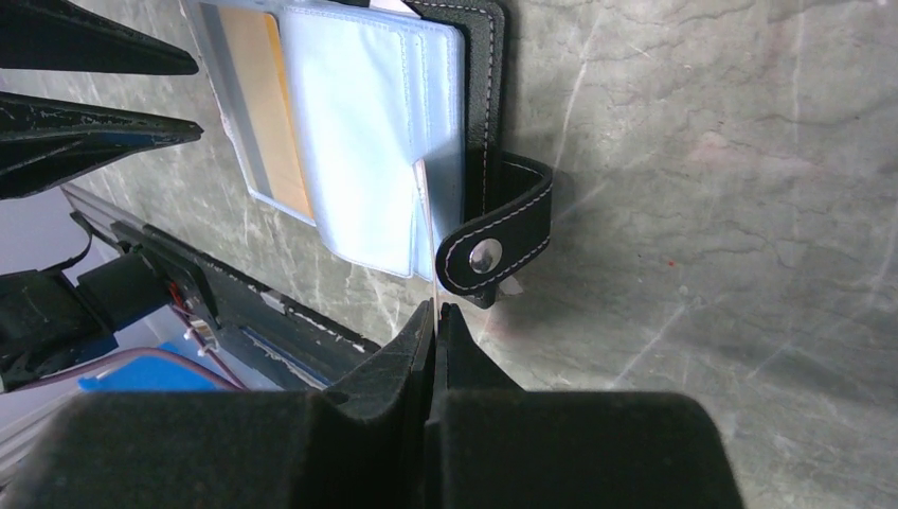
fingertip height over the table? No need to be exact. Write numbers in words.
twenty-nine millimetres
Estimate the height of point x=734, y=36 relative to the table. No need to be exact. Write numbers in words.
zero millimetres
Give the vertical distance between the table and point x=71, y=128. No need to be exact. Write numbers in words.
seventy millimetres
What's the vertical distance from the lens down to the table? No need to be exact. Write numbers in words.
one hundred eleven millimetres
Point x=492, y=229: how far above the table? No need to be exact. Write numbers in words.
twenty-six millimetres
